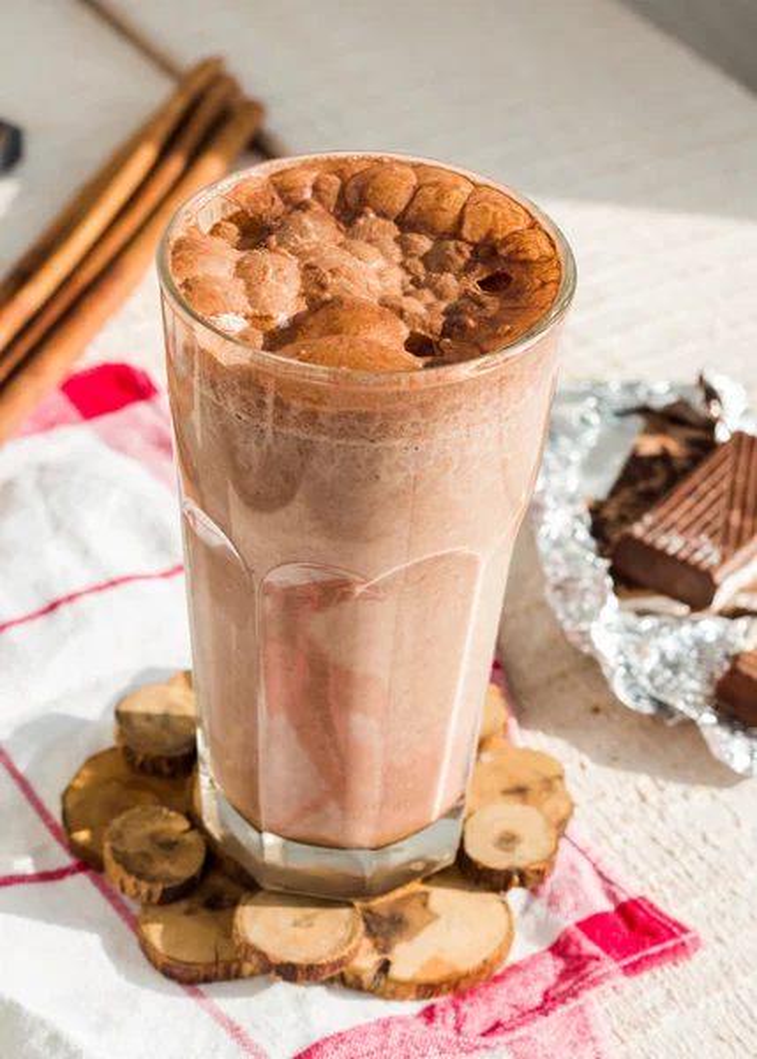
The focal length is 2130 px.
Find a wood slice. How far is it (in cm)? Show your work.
Location: (431, 939)
Edges: (339, 976), (510, 913)
Apparent size = √((510 - 339)² + (976 - 913)²) = 182 px
Physical size ≈ 4.1 cm
Depth = focal length × physical size / apparent size = 2130 × 4.1 / 182 = 48.0 cm
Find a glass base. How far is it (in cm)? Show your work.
Location: (327, 860)
Edges: (207, 828), (443, 867)
Apparent size = √((443 - 207)² + (867 - 828)²) = 239 px
Physical size ≈ 5.5 cm
Depth = focal length × physical size / apparent size = 2130 × 5.5 / 239 = 49.0 cm
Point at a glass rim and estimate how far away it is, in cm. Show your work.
Location: (364, 373)
Edges: (156, 260), (569, 306)
Apparent size = √((569 - 156)² + (306 - 260)²) = 416 px
Physical size ≈ 7.8 cm
Depth = focal length × physical size / apparent size = 2130 × 7.8 / 416 = 39.9 cm
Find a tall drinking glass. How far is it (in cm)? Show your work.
Location: (344, 583)
Edges: (329, 895), (413, 159)
Apparent size = √((413 - 329)² + (895 - 159)²) = 741 px
Physical size ≈ 15.3 cm
Depth = focal length × physical size / apparent size = 2130 × 15.3 / 741 = 44.0 cm
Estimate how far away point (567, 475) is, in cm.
61.9
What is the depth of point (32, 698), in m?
0.54
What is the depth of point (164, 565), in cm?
58.0
